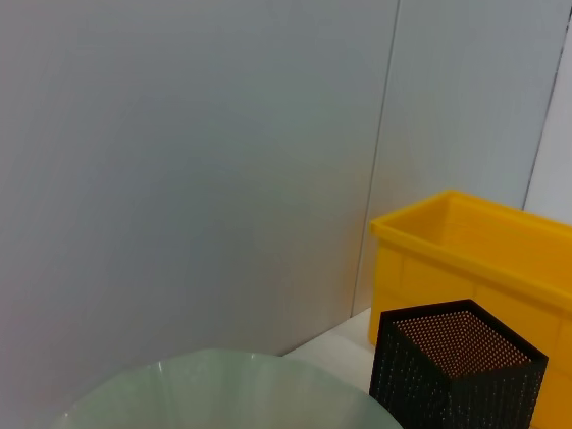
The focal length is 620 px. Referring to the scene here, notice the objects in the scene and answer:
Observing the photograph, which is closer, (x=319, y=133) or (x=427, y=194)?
(x=319, y=133)

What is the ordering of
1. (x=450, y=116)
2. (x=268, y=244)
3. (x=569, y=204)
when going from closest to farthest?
(x=268, y=244)
(x=450, y=116)
(x=569, y=204)

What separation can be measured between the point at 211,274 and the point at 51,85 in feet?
0.587

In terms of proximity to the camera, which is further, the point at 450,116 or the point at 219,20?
the point at 450,116

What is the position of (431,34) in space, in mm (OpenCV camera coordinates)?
(127, -158, 549)

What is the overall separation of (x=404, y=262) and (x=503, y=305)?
0.082 meters

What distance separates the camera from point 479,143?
701 mm

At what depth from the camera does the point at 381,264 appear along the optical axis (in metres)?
0.522

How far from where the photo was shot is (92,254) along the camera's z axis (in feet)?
1.134

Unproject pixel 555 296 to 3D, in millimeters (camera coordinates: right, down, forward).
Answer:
(180, 55, 427)

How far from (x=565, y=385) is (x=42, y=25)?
404 millimetres

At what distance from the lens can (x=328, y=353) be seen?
54.0 cm

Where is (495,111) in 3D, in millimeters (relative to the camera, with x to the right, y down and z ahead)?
(233, -115, 705)

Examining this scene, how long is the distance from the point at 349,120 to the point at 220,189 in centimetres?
14.0

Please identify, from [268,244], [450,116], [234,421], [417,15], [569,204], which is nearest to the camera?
[234,421]

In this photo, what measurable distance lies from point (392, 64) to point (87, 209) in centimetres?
29.3

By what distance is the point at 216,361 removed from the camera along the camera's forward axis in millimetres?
424

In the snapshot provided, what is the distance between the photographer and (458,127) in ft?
2.124

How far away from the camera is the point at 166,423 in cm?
40.0

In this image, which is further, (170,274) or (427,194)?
(427,194)

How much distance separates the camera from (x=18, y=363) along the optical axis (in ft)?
1.090

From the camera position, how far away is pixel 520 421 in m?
0.382

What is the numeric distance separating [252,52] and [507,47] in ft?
1.285
